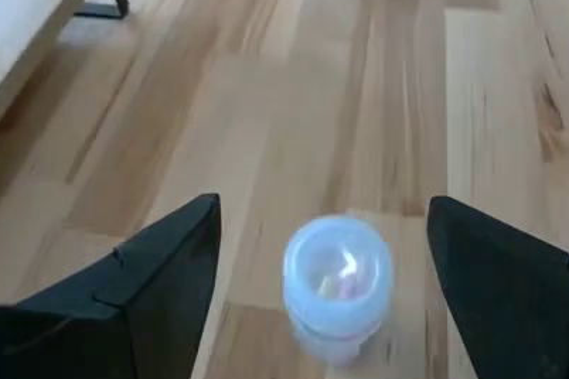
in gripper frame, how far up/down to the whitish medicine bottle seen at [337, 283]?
3.0 cm down
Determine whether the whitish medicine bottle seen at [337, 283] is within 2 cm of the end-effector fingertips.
Nope
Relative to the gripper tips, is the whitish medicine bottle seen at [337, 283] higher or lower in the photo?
Lower
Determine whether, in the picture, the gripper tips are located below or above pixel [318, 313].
Above
